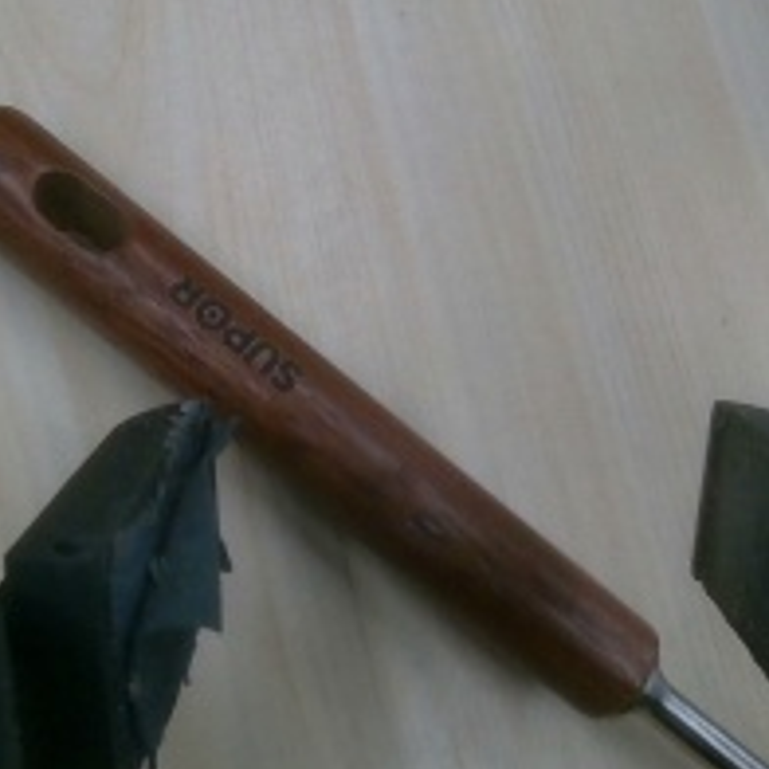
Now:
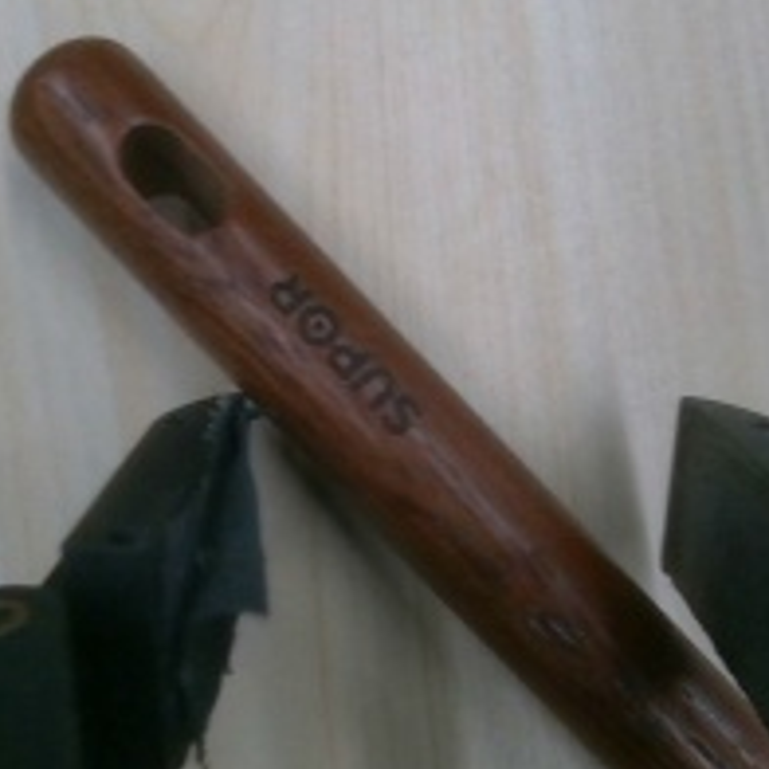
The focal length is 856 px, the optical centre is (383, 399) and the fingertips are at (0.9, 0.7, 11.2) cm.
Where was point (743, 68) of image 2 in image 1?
[523, 101]
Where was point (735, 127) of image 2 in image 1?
[523, 142]
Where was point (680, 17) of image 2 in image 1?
[473, 65]
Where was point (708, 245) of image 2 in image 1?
[515, 226]
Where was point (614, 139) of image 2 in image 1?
[436, 153]
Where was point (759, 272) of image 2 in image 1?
[555, 244]
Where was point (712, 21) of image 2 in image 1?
[495, 67]
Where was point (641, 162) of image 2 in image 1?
[458, 170]
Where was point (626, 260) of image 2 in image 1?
[458, 240]
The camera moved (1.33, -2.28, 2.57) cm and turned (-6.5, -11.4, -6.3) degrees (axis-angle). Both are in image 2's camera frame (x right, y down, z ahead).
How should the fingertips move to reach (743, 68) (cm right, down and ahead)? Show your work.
Same point in image 1: (523, 101)
Lens distortion: small
Corrected for the turn = (523, 101) rotated by (6.5, 11.4, 6.3) degrees = (760, -6)
Shift in y = -6 - 68 = -74 px
Pixels from centre = -6 - 399 = -405 px
Depth = (focal length * move down - pixels from centre * move ahead) / shift = (856 * (-2.28) - (-405) * 2.57) / (-74) = (-1951.68 - (-1040.85)) / (-74) = -910.83 / (-74) = 12.3 cm
Right of the camera = (x - centre x) * depth / focal length = (743 - 383) * 12.3 / 856 = 5.2 cm
Down from the camera = (y - centre y) * depth / focal length = (68 - 399) * 12.3 / 856 = -4.8 cm
Offset = (right, down, depth) - fingertips = (5.2, -4.8, 12.3) - (0.9, 0.7, 11.2) = (4.3, -5.5, 1.1) cm
Would closing now pinch that exact spot? no
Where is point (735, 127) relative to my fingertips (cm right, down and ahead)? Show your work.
Same point in image 1: (523, 142)
Lens distortion: small
Corrected for the turn = (523, 142) rotated by (6.5, 11.4, 6.3) degrees = (753, 42)
Shift in y = 42 - 127 = -85 px
Pixels from centre = 42 - 399 = -357 px
Depth = (focal length * move down - pixels from centre * move ahead) / shift = (856 * (-2.28) - (-357) * 2.57) / (-85) = (-1951.68 - (-917.49)) / (-85) = -1034.19 / (-85) = 12.2 cm
Right of the camera = (x - centre x) * depth / focal length = (735 - 383) * 12.2 / 856 = 5.0 cm
Down from the camera = (y - centre y) * depth / focal length = (127 - 399) * 12.2 / 856 = -3.9 cm
Offset = (right, down, depth) - fingertips = (5.0, -3.9, 12.2) - (0.9, 0.7, 11.2) = (4.1, -4.6, 1.0) cm
Would closing now pinch that exact spot? no
